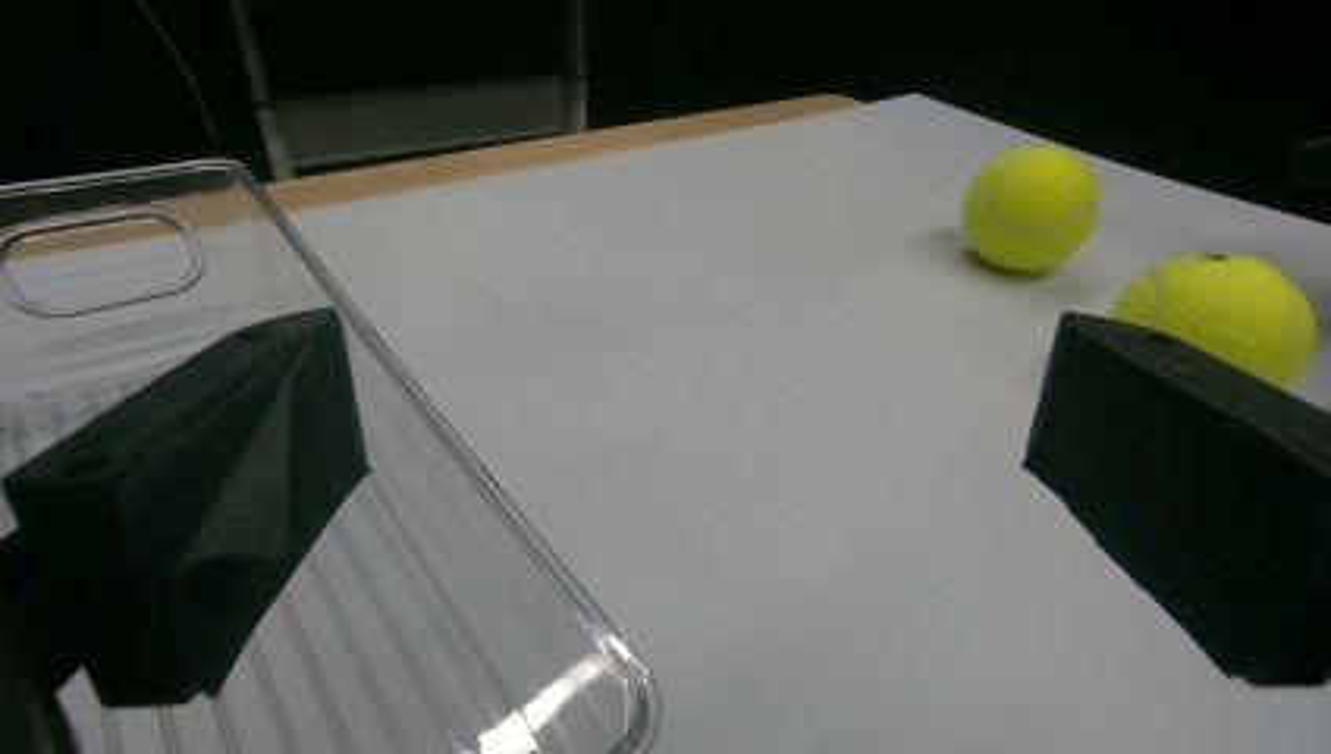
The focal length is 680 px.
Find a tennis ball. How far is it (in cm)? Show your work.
Location: (1034, 196)
Edge pixels: (1031, 146), (1031, 271)
Apparent span = 271 − 146 = 125 px
True span ≈ 6.5 cm
Distance from the camera = focal length × true span / apparent span = 680 × 6.5 / 125 = 35.4 cm
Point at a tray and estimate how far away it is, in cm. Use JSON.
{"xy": [437, 645], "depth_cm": 18.0}
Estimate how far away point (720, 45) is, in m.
1.458
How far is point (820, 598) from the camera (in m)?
0.201
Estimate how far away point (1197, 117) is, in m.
0.677
